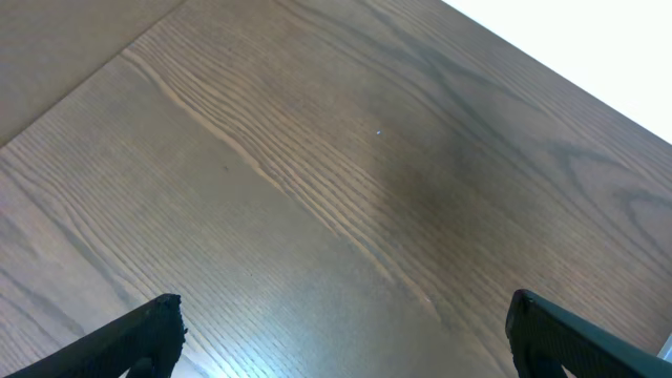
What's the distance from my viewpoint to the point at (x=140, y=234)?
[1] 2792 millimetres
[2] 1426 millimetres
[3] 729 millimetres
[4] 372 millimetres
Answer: 4
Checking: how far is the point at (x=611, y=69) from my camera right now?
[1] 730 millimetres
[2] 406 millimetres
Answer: 2
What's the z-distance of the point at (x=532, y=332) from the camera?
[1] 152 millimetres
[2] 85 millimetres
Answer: 2
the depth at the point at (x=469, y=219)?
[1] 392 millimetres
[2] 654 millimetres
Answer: 1
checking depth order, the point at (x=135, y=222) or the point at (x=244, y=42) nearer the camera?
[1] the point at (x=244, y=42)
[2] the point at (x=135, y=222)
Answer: 2
